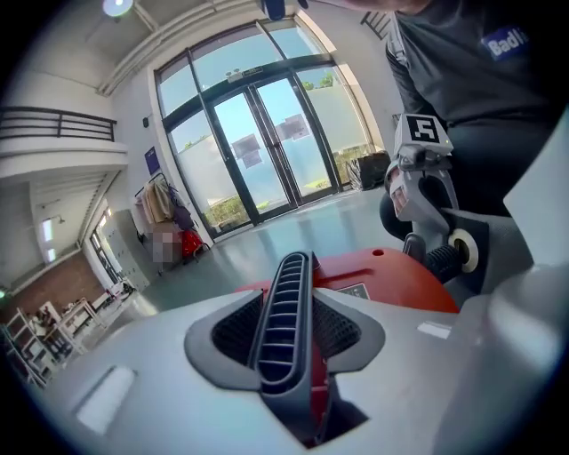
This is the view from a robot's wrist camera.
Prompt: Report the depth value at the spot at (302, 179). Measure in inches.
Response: 85.7 inches

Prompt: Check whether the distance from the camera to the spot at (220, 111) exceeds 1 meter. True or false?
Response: true

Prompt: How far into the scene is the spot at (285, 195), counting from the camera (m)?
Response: 2.222 meters

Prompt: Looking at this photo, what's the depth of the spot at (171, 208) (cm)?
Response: 162.2 centimeters

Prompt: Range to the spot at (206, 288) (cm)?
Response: 101.5 centimeters

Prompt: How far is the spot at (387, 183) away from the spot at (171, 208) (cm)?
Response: 232.4 centimeters

